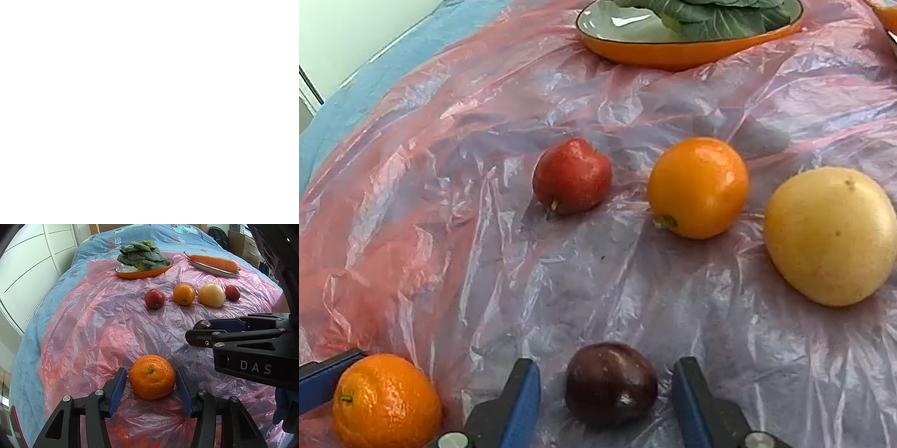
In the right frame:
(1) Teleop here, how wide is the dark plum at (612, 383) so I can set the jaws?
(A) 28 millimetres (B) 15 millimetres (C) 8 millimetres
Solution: A
